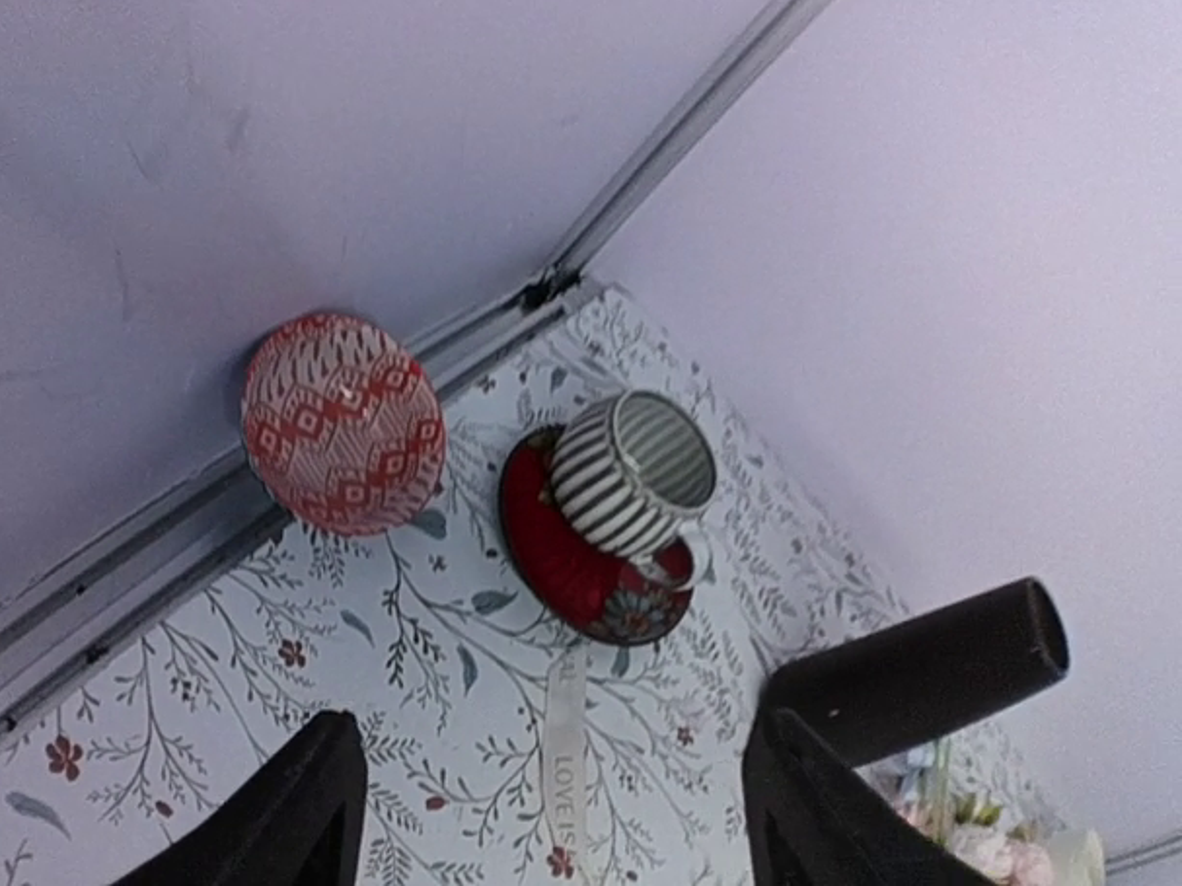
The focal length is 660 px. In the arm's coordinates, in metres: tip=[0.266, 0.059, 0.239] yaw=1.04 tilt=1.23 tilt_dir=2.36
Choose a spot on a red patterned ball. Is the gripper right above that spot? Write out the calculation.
Red patterned ball: at (341, 421)
Spot straight below the gripper: (262, 807)
Error right in the picture ≈ -0.007 m, ignoring height (the point only appears right of the landing spot because of the viewpoint)
Error up in the picture ≈ 0.187 m
Picture right, in the arm's axes = (cos(yaw), sin(yaw)) = (cos(1.04), sin(1.04)) = (0.506, 0.862)
Picture up, in the arm's axes = (-sin(yaw), cos(yaw)) = (-0.862, 0.506)
Move = error right × picture right + error up × picture up = -0.007 × (0.506, 0.862) + 0.187 × (-0.862, 0.506) = (-0.165, 0.089) m
Target = tip + move = (0.266, 0.059) + (-0.165, 0.089) = (0.101, 0.148) m
Distance to move = √((-0.165)² + 0.089²) = 0.187 m
Lined up (within 0.02 m)? 0.187 ≥ 0.02, so no
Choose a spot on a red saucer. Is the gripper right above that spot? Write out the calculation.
Red saucer: at (589, 575)
Spot straight below the gripper: (262, 807)
Error right in the picture ≈ 0.174 m
Error up in the picture ≈ 0.167 m
Picture right, in the arm's axes = (cos(yaw), sin(yaw)) = (cos(1.04), sin(1.04)) = (0.506, 0.862)
Picture up, in the arm's axes = (-sin(yaw), cos(yaw)) = (-0.862, 0.506)
Move = error right × picture right + error up × picture up = 0.174 × (0.506, 0.862) + 0.167 × (-0.862, 0.506) = (-0.056, 0.234) m
Target = tip + move = (0.266, 0.059) + (-0.056, 0.234) = (0.210, 0.293) m
Distance to move = √((-0.056)² + 0.234²) = 0.241 m
Lined up (within 0.02 m)? 0.241 ≥ 0.02, so no
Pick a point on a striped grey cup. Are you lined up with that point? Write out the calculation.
Striped grey cup: at (629, 474)
Spot straight below the gripper: (262, 807)
Error right in the picture ≈ 0.149 m
Error up in the picture ≈ 0.193 m
Picture right, in the arm's axes = (cos(yaw), sin(yaw)) = (cos(1.04), sin(1.04)) = (0.506, 0.862)
Picture up, in the arm's axes = (-sin(yaw), cos(yaw)) = (-0.862, 0.506)
Move = error right × picture right + error up × picture up = 0.149 × (0.506, 0.862) + 0.193 × (-0.862, 0.506) = (-0.091, 0.226) m
Target = tip + move = (0.266, 0.059) + (-0.091, 0.226) = (0.175, 0.285) m
Distance to move = √((-0.091)² + 0.226²) = 0.244 m
Lined up (within 0.02 m)? 0.244 ≥ 0.02, so no
